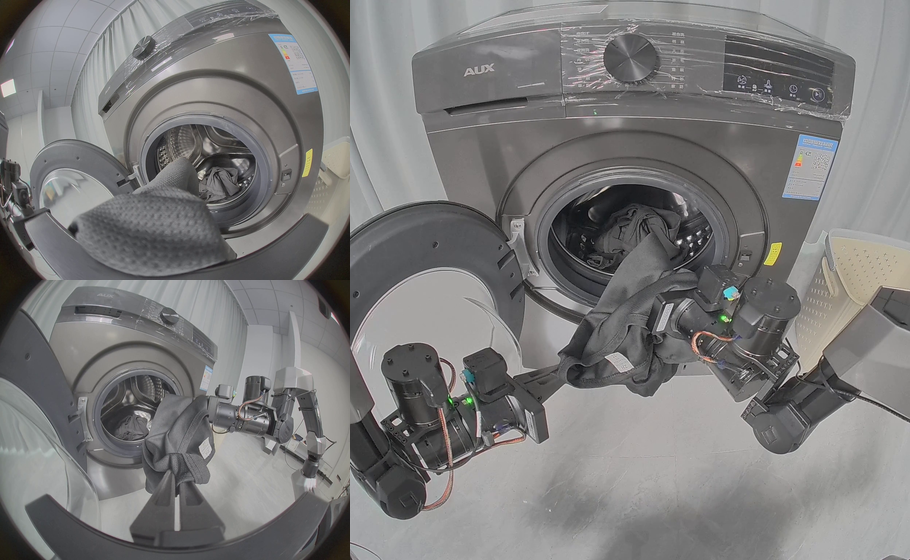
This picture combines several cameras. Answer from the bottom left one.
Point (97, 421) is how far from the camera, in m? 0.223
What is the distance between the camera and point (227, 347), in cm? 122.9
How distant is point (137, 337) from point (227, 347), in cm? 175.5
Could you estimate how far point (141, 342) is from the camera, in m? 0.205
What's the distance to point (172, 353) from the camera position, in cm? 26.8
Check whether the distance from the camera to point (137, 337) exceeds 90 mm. Yes.
